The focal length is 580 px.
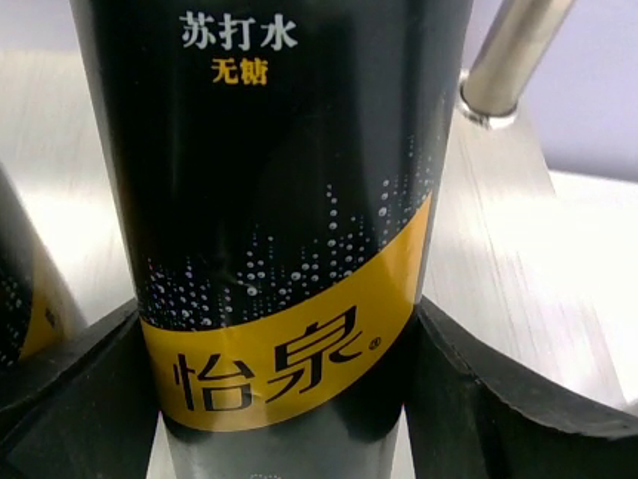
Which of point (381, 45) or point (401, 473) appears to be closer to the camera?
point (381, 45)

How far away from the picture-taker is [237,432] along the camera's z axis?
0.351 ft

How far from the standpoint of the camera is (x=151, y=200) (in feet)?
0.27

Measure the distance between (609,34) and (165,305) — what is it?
25.4cm

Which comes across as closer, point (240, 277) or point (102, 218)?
point (240, 277)

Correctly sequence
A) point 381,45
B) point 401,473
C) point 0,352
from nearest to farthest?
point 381,45, point 0,352, point 401,473

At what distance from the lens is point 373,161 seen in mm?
81

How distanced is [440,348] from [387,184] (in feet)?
0.11

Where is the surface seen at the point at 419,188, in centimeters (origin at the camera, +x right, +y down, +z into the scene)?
(1.6, -0.8, 9.3)

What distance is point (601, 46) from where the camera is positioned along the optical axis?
0.27 m

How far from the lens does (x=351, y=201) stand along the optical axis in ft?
0.27

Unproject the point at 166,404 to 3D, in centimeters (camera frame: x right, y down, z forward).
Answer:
(-3.0, 3.3, 11.5)

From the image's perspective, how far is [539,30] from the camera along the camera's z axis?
0.713 feet

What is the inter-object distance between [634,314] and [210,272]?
27.0cm

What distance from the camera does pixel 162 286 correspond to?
9.1 cm

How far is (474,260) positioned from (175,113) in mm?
161

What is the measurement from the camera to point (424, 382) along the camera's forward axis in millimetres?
113
